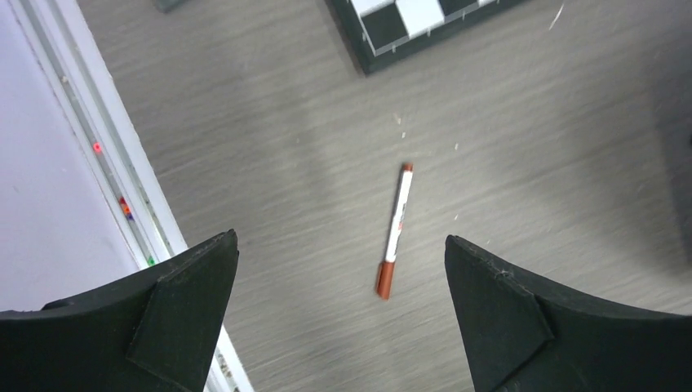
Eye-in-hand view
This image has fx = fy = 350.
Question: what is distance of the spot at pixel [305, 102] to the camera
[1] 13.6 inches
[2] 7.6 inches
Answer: [1]

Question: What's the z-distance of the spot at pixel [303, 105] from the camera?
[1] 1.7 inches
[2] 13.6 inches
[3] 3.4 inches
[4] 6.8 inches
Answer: [2]

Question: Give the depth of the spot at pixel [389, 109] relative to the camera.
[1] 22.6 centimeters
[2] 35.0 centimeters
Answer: [2]

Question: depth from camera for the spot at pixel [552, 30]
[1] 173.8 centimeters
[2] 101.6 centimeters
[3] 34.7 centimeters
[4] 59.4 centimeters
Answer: [3]

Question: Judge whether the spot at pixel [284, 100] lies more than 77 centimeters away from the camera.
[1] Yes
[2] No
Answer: [2]

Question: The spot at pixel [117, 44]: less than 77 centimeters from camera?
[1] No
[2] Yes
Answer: [2]

